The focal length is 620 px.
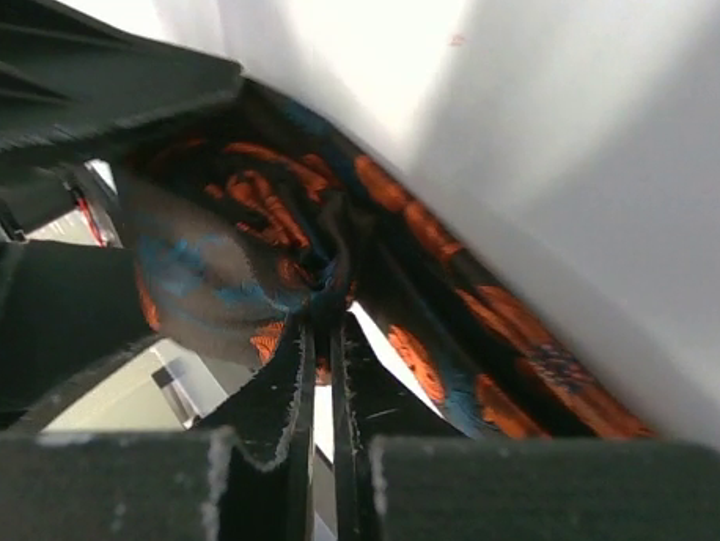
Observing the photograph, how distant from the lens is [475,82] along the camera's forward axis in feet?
0.327

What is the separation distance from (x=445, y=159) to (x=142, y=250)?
8.1 centimetres

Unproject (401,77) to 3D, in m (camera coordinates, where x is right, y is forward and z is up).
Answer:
(0.008, 0.114, 0.036)

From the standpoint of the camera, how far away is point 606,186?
91mm

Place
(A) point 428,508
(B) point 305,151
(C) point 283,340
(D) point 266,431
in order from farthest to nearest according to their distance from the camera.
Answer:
(B) point 305,151
(C) point 283,340
(D) point 266,431
(A) point 428,508

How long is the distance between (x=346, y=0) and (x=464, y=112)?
3.2 centimetres

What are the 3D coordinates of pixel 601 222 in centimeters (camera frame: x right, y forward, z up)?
(3.7, 9.5, 0.7)

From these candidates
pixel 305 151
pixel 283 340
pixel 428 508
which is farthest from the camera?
pixel 305 151

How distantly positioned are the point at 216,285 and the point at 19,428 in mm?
88

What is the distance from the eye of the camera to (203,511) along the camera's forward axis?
0.109 ft

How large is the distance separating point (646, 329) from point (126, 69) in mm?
124

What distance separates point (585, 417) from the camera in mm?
115

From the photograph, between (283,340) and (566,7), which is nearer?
(566,7)

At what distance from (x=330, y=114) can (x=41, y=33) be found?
2.89 inches

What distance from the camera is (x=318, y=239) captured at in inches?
5.26

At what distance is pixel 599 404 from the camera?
0.374ft

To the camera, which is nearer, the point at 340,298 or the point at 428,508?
the point at 428,508

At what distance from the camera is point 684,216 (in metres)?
0.083

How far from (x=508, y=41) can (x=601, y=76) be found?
0.016m

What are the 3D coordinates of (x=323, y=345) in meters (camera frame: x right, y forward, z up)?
(-0.008, 0.129, -0.016)

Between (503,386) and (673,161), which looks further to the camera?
(503,386)

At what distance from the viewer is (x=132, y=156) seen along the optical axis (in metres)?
0.146

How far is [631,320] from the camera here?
4.00 inches
